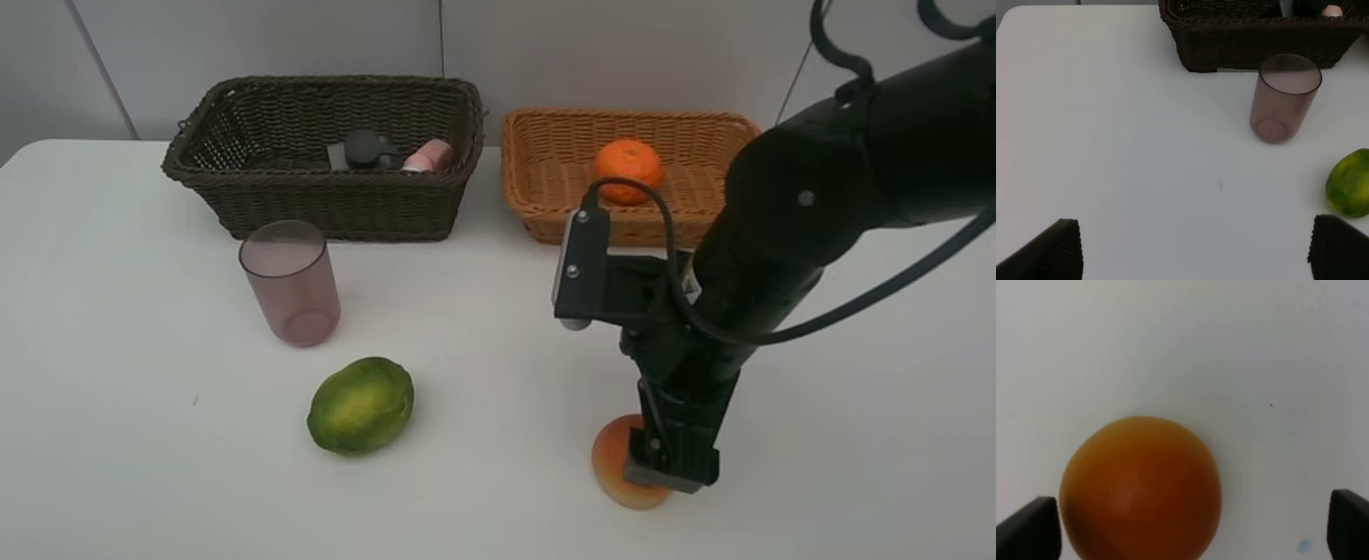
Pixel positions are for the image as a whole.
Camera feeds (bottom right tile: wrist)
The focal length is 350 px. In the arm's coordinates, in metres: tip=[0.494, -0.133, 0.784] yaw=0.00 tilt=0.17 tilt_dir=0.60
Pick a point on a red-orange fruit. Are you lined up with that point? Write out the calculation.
Red-orange fruit: pixel (1140, 486)
Going straight down, the gripper lands at: (1193, 506)
Gap right in the picture ≈ -0.018 m
Gap up in the picture ≈ 0.009 m
Picture right, in the arm's axes = (cos(yaw), sin(yaw)) = (cos(0.00), sin(0.00)) = (1.000, 0.000)
Picture up, in the arm's axes = (-sin(yaw), cos(yaw)) = (0.000, 1.000)
Move = gap right × picture right + gap up × picture up = -0.018 × (1.000, 0.000) + 0.009 × (0.000, 1.000) = (-0.018, 0.009) m
Goal = tip + move = (0.494, -0.133) + (-0.018, 0.009) = (0.476, -0.124) m
Distance to move = √((-0.018)² + 0.009²) = 0.02012 m
Lined up (within 0.02 m)? 0.02012 ≥ 0.02, so no
